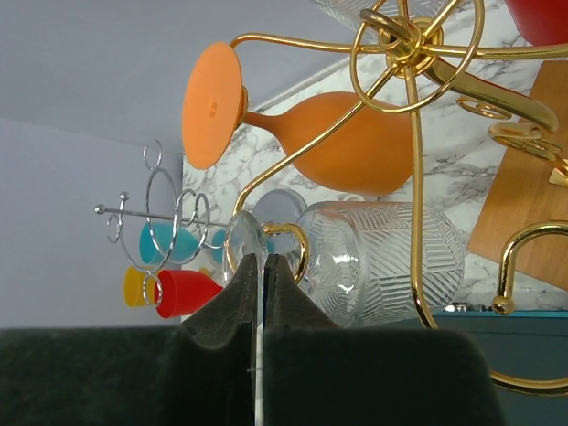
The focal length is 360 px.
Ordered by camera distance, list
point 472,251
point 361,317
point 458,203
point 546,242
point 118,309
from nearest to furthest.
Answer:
1. point 361,317
2. point 546,242
3. point 472,251
4. point 458,203
5. point 118,309

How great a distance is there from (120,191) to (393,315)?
2.834 feet

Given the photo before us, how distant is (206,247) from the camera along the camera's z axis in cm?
82.0

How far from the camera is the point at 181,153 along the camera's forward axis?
1.003m

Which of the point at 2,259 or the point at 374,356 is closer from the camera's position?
the point at 374,356

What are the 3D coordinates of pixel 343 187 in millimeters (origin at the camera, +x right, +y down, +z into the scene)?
(48, -20, 292)

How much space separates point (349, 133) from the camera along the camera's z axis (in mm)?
251

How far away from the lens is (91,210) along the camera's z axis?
2.752 feet

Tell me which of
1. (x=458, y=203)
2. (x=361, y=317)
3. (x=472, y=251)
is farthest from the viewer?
(x=458, y=203)

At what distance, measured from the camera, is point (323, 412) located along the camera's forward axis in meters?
0.028

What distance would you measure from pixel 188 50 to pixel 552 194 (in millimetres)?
532

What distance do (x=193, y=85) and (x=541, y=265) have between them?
14.20 inches

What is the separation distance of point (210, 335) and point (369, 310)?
10.5 cm

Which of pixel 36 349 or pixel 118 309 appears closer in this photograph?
pixel 36 349

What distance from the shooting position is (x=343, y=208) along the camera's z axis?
0.592ft

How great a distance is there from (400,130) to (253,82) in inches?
17.94

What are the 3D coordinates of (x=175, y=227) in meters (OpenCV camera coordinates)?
(-0.140, 0.018, 0.462)

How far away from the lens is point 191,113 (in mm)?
236

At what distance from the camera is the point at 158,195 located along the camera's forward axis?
958 millimetres

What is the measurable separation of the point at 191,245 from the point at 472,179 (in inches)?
20.27

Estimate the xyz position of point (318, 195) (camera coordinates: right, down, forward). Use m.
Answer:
(0.058, -0.030, 0.598)

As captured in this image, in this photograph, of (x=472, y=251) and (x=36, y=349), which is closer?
(x=36, y=349)

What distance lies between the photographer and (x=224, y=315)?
0.084m
